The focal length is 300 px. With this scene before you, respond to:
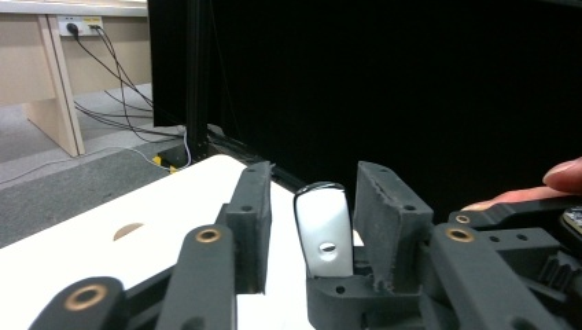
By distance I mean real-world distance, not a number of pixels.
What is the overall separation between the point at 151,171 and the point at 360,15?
122.2 centimetres

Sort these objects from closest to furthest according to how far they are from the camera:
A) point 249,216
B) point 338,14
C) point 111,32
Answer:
1. point 249,216
2. point 338,14
3. point 111,32

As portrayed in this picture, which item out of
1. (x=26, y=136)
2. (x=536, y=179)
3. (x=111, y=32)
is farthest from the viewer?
(x=26, y=136)

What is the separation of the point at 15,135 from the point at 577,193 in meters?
2.16

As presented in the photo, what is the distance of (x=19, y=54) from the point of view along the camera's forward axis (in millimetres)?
1171

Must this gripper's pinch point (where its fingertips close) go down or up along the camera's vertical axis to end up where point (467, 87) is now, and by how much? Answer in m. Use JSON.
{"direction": "up", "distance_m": 0.231}

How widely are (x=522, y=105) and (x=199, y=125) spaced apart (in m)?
1.31

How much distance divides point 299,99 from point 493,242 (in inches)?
44.39

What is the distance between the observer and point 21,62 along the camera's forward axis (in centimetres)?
118.7

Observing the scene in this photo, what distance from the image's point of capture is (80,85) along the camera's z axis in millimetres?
1389

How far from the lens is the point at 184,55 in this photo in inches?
53.85

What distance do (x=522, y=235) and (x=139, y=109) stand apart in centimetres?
227.8

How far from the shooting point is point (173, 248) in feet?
1.25

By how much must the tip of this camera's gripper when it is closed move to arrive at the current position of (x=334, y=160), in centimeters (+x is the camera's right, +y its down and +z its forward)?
(16.7, -2.8, 108.1)

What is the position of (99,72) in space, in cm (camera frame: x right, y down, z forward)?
(-91.1, -44.5, 141.1)

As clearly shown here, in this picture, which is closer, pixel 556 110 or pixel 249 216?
pixel 249 216

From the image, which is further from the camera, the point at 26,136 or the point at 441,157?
the point at 26,136

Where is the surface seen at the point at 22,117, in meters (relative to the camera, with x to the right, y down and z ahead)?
(-1.574, -0.281, 1.737)

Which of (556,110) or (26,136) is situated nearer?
(556,110)

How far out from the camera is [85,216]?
422 mm

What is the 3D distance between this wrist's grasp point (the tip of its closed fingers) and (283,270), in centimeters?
30.0

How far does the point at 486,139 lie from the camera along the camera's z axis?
86.0 centimetres

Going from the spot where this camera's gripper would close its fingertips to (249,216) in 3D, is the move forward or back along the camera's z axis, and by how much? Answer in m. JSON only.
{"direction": "back", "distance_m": 0.037}

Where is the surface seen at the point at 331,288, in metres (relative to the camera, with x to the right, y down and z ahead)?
(0.013, 0.040, 0.097)

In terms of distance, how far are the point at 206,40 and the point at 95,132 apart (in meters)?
0.96

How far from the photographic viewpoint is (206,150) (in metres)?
1.64

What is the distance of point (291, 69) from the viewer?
117.3cm
